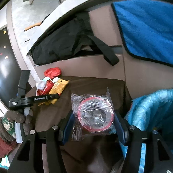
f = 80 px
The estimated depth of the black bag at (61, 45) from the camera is 31.1 centimetres.
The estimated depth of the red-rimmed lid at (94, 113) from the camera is 10.4 centimetres.
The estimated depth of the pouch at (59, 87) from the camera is 31.7 centimetres.
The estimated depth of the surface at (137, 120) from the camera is 13.8 centimetres.
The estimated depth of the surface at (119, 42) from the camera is 19.1 centimetres.
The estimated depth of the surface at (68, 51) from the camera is 31.9 centimetres.
